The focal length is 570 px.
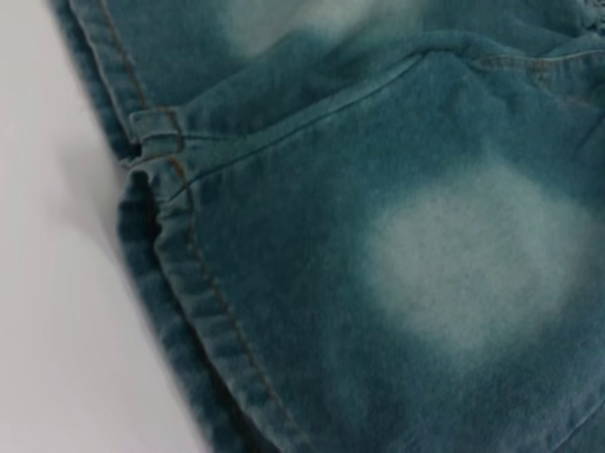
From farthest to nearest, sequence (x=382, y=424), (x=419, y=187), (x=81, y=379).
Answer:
(x=419, y=187) > (x=382, y=424) > (x=81, y=379)

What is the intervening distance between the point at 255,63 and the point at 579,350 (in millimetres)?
205

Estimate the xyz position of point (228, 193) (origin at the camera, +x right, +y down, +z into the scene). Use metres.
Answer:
(-0.029, -0.016, 0.242)

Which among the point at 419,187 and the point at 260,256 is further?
the point at 419,187

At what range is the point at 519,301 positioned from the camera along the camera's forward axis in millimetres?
286

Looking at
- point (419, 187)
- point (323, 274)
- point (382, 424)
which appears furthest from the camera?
point (419, 187)

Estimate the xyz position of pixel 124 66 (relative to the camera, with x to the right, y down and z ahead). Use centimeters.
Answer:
(-8.0, -7.7, 27.0)

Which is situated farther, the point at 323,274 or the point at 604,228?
the point at 604,228

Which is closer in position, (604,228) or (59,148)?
(59,148)

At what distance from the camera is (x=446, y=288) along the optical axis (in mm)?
274

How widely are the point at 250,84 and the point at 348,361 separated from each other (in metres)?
0.129

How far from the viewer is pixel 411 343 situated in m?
0.247

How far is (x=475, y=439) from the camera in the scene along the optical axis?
23.1 cm

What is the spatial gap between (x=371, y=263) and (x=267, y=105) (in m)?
0.088

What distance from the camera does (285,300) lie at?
0.233m

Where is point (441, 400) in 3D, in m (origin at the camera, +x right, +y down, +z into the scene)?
(0.059, 0.069, 0.236)

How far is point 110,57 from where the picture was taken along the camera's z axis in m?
0.269

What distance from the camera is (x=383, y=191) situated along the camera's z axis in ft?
0.957

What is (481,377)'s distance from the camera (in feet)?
0.822

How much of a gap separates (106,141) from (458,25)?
0.289 meters

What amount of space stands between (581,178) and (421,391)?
209 millimetres

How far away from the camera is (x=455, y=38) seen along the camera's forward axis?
357mm

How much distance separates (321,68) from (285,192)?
0.090 m
